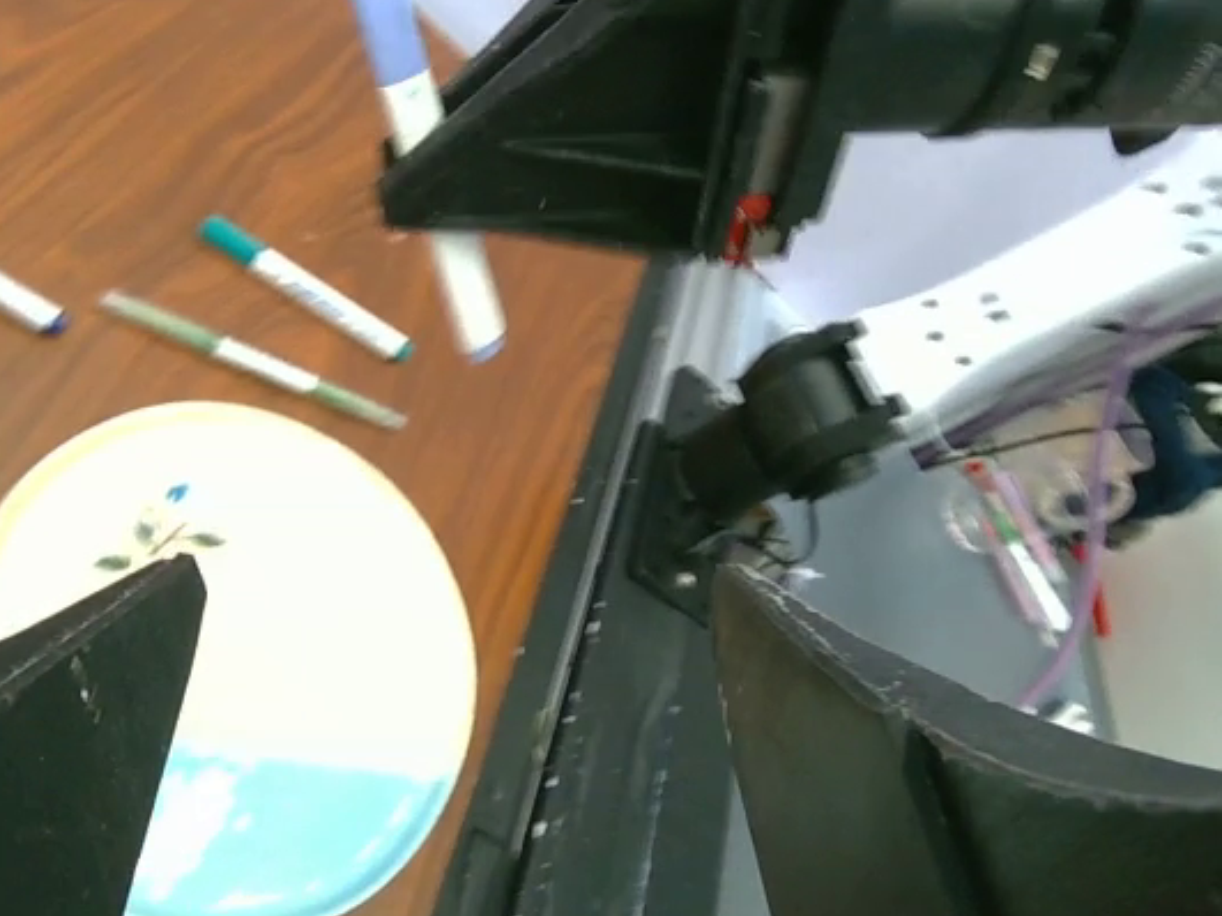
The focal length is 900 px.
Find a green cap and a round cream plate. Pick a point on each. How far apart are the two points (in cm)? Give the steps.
Green cap: pixel (217, 231), depth ≈ 44.3 cm
Round cream plate: pixel (330, 703), depth ≈ 36.5 cm
Difference across the image ≈ 22.2 cm
Depth difference = 44.3 − 36.5 = 7.8 cm
Straight-line distance = √(difference across the image² + depth difference²) = √(22.2² + 7.8²) = 23.5 cm
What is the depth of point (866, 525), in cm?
72.0
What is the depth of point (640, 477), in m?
0.561
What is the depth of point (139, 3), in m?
0.495
